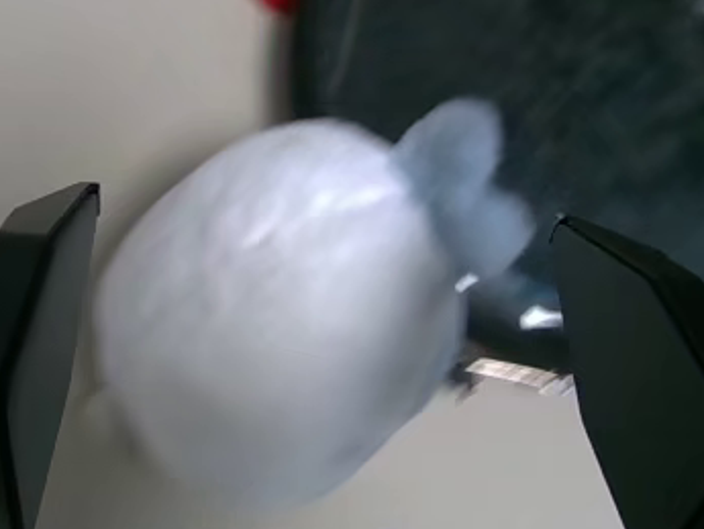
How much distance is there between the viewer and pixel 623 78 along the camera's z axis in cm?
27.6

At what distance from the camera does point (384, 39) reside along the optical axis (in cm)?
25.9

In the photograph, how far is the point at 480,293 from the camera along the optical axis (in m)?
0.249

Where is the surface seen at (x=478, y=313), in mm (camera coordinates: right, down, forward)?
(37, 14, 250)

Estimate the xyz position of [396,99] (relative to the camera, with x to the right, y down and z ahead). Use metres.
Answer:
(0.014, -0.053, 0.257)

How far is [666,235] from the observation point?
0.884 feet

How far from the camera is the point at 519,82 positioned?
267 millimetres

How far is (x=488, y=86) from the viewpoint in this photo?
264 millimetres

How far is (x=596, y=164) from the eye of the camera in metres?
0.268

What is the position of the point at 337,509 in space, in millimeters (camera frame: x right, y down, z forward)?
(-5, 71, 243)

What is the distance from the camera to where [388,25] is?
10.24 inches

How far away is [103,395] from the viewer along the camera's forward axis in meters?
0.237
